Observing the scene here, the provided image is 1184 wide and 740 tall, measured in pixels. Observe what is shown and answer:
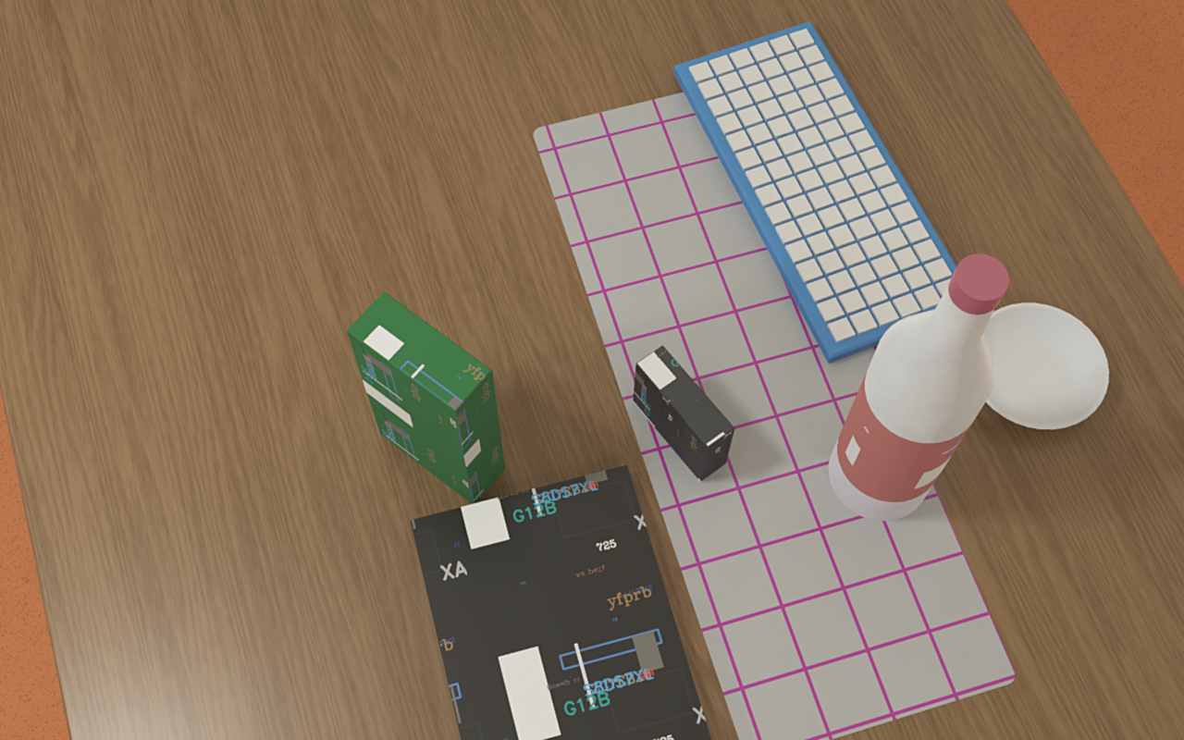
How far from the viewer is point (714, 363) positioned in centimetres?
109.6

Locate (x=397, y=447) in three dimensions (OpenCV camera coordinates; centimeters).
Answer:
(-14.7, 5.8, 106.3)

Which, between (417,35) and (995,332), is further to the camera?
(417,35)

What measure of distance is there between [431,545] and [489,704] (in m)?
0.123

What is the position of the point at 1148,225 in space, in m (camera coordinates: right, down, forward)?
(0.773, -0.201, 1.952)

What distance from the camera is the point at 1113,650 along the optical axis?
3.284 ft

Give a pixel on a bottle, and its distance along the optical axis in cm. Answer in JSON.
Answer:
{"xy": [919, 397], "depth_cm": 86.5}

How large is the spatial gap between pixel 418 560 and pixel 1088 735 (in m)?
0.488

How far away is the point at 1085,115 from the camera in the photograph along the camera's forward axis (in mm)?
2031

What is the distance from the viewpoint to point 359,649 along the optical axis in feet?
3.271

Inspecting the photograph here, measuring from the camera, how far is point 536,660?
0.978 m

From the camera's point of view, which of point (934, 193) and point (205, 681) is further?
point (934, 193)

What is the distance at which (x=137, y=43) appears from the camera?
1.226m

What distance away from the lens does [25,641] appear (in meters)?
1.688

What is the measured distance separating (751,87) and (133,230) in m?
0.526

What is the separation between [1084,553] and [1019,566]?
1.97 inches

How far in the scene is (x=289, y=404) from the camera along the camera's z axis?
1079 millimetres

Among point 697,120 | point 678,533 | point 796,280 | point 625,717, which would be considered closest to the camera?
point 625,717
